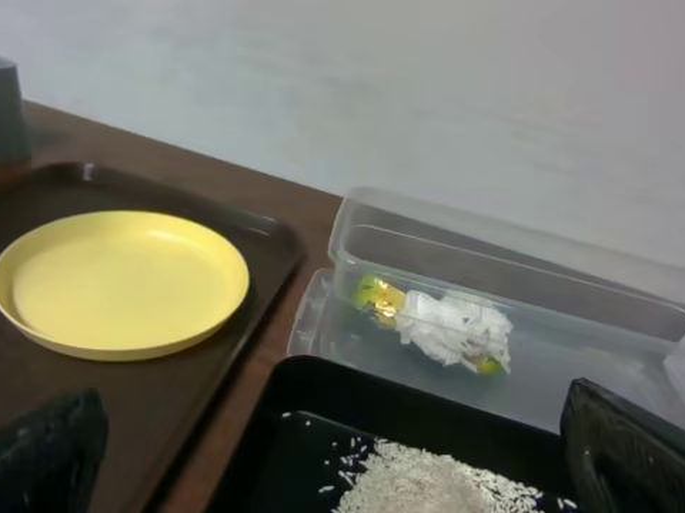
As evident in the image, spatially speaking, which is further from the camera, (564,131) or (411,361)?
(564,131)

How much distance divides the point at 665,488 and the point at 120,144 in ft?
2.209

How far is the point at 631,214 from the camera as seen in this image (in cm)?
55.2

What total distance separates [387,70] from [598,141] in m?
0.252

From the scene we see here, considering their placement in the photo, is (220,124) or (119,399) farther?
(220,124)

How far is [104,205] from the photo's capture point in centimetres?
46.4

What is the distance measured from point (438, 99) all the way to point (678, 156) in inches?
10.48

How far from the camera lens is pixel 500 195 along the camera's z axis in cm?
57.9

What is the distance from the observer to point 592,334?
0.433 m

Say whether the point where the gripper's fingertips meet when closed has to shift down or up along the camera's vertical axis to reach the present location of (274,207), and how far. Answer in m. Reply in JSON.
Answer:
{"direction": "up", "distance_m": 0.094}

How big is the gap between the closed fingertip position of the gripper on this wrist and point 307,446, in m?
0.206

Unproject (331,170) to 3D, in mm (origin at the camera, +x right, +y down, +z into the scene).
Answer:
(-15, -115, 616)

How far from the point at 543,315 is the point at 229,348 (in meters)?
0.282

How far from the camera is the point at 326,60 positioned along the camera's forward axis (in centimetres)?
55.7

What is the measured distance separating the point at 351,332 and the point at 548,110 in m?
0.351

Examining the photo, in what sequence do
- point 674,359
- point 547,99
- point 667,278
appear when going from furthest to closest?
point 667,278
point 547,99
point 674,359

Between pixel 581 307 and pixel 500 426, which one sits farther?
pixel 581 307

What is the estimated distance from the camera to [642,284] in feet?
1.916

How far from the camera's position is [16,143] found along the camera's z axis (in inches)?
20.06

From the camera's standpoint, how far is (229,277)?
1.301 feet

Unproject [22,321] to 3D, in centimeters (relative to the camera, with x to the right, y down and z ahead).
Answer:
(-21.8, 4.4, 30.4)

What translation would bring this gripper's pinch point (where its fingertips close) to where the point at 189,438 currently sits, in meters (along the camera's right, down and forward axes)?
(-0.086, 0.072, 0.172)

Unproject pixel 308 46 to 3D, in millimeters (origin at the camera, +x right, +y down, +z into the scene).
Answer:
(-41, -254, 554)

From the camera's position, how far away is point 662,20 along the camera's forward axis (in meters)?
0.467

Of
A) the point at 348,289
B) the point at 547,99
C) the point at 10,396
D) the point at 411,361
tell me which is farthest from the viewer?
the point at 547,99

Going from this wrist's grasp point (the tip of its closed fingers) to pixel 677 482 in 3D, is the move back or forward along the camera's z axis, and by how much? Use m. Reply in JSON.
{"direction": "back", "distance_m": 0.031}

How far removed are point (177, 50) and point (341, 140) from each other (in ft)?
0.806
